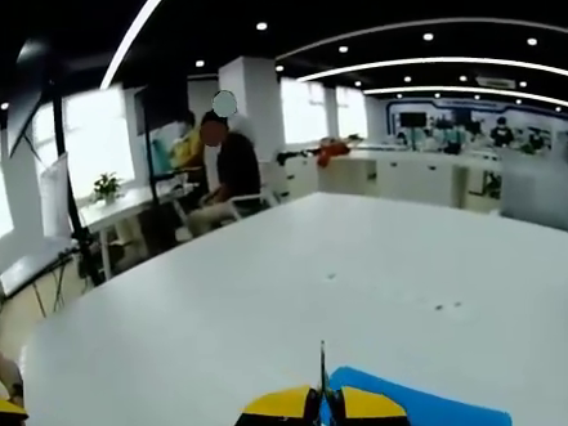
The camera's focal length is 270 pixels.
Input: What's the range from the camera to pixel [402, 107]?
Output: Looks like 551.7 centimeters.
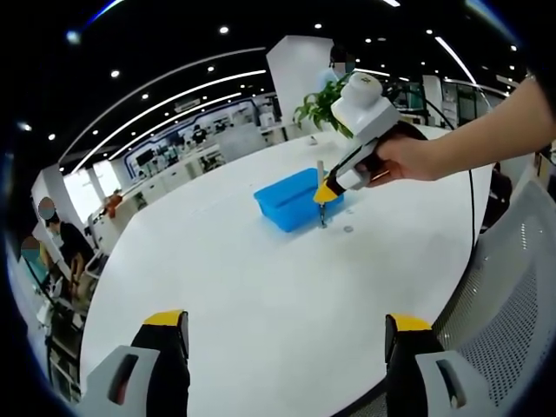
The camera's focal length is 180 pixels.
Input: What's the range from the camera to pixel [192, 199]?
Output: Looks like 66.1 centimeters.
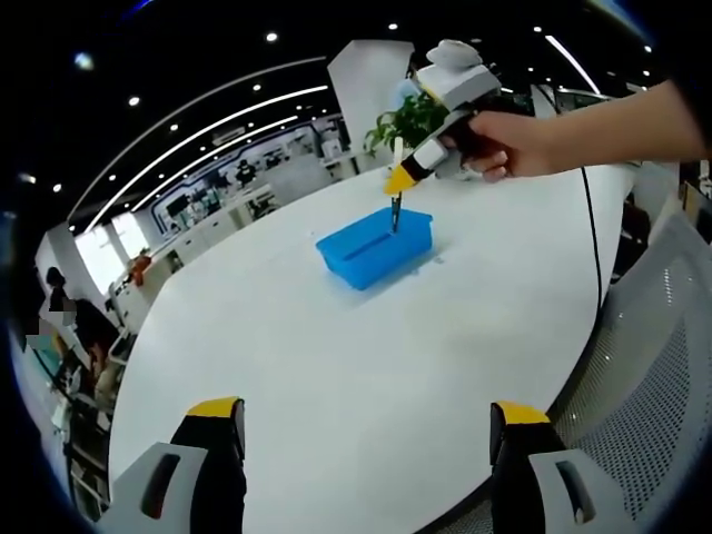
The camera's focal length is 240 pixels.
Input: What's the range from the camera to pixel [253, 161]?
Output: Looks like 423.7 centimeters.
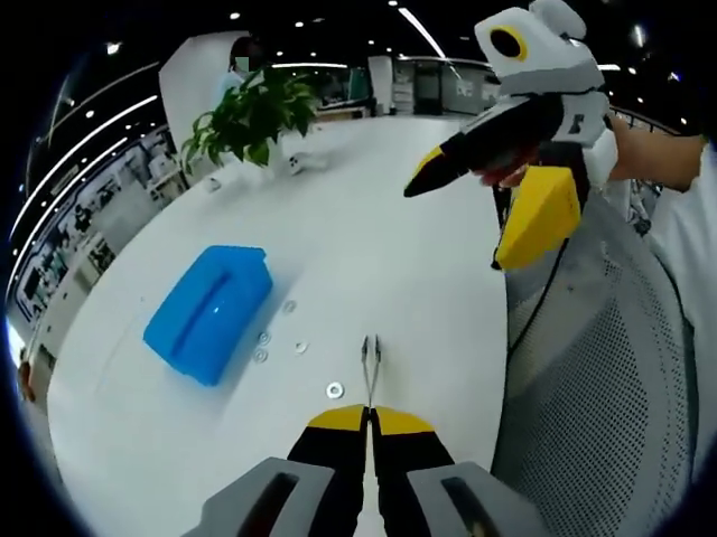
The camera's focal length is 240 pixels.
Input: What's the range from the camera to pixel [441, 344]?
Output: Looks like 21.6 centimeters.
